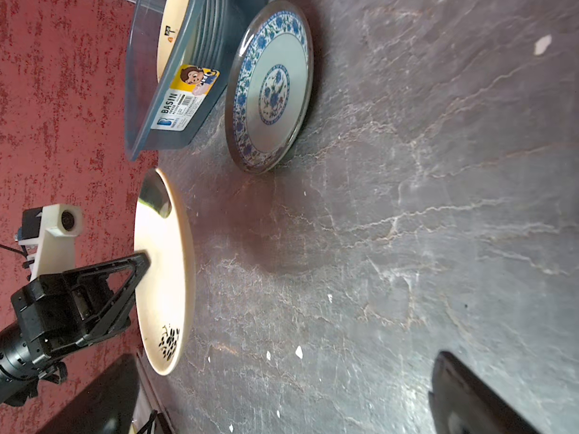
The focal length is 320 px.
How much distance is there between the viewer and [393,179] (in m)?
0.200

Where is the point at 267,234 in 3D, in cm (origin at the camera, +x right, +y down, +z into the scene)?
(-2.2, 1.5, 31.5)

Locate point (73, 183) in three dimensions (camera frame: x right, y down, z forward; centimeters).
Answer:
(-43.4, -6.4, 62.4)

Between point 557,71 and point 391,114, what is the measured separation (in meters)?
0.083

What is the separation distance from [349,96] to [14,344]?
1.190 ft

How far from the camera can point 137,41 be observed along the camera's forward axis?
0.528m

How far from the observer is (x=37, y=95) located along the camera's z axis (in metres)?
0.574

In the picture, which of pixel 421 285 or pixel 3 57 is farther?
pixel 3 57

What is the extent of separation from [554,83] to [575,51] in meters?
0.013

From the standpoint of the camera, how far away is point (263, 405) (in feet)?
1.019

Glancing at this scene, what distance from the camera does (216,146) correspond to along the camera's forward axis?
1.370ft

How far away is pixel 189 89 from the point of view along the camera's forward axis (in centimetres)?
37.0

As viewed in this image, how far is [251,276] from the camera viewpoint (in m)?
0.336

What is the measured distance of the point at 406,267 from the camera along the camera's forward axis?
0.192 meters

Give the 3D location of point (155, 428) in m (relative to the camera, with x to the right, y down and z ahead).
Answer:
(-0.221, 0.325, 0.548)

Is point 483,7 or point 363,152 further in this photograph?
point 363,152

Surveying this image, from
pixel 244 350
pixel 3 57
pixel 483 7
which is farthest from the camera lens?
pixel 3 57

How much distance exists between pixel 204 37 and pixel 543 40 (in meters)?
0.280

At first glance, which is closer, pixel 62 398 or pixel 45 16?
pixel 45 16

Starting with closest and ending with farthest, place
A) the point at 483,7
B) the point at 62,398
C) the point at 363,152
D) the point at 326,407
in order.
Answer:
the point at 483,7
the point at 363,152
the point at 326,407
the point at 62,398

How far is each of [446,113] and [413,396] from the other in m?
0.147

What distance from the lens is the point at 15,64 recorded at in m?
0.549

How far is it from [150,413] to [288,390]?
0.423 metres
